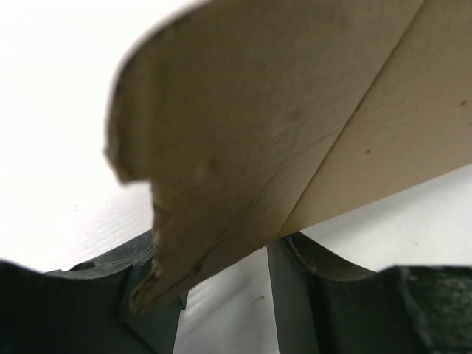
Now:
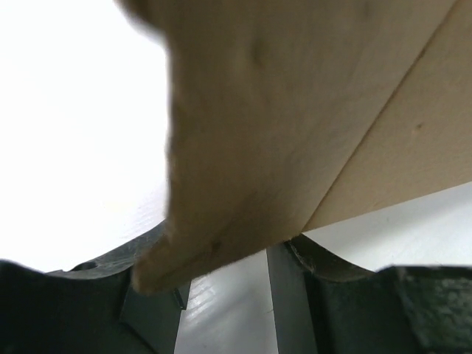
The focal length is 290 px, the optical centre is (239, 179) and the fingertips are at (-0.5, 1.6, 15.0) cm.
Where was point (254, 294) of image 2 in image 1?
[247, 289]
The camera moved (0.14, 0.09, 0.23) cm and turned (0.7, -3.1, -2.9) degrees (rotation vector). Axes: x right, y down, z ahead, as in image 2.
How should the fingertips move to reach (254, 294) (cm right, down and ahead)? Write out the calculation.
In image 1: (247, 289)
Lens distortion: small
Without the rotation = (247, 289) rotated by (-0.7, 3.1, 2.9) degrees = (257, 294)
Shift in x = 257 − 254 = 3 px, too small to triangulate
Depth by eye ≈ 17.0 cm
Right of the camera = (x − centre x) × depth ÷ focal length = (254 − 239) × 17.0 ÷ 290 = 0.9 cm
Down from the camera = (y − centre y) × depth ÷ focal length = (294 − 179) × 17.0 ÷ 290 = 6.7 cm
From the fingertips = (right, down, depth) − fingertips = (0.9, 6.7, 17.0) − (-0.5, 1.6, 15.0) = (1.4, 5.1, 2.0) cm
Between the fingers? no
